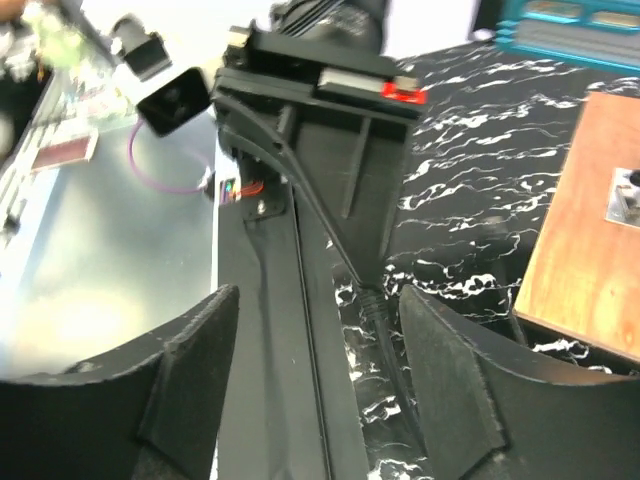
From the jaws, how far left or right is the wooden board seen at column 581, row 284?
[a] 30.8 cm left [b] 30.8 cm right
b
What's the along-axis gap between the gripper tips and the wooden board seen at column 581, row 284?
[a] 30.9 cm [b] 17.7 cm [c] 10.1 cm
b
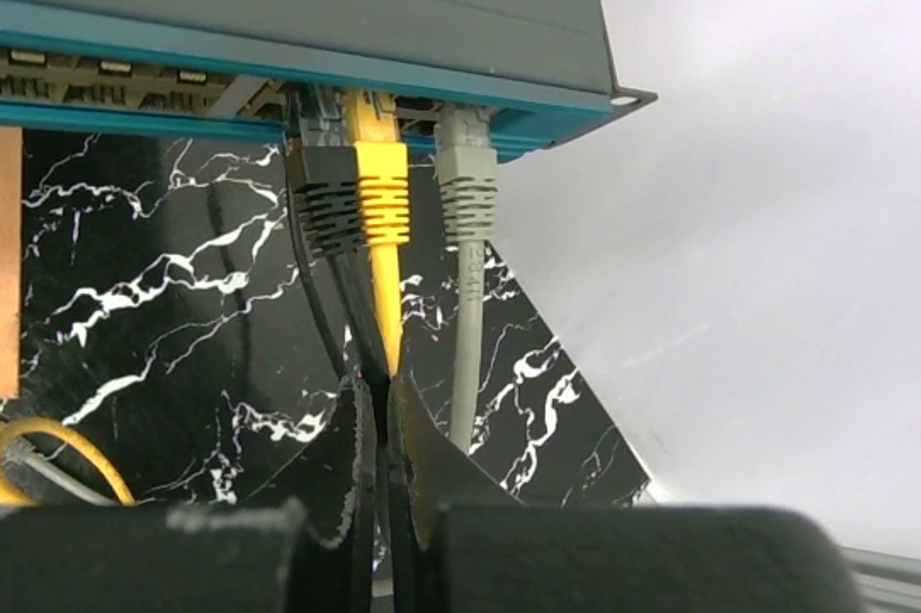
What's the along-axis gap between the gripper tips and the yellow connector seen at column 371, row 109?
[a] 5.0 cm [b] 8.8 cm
a
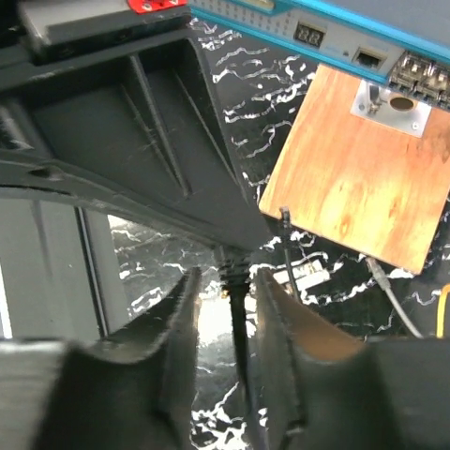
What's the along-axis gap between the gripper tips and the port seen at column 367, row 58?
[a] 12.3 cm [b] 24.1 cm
a
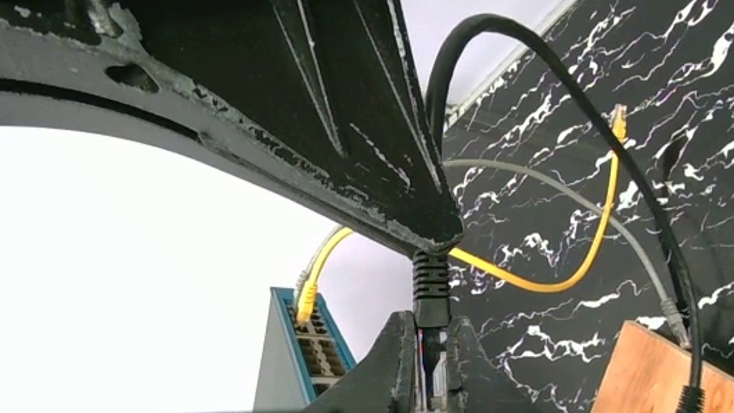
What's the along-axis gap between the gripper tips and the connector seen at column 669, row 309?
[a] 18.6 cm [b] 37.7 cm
a
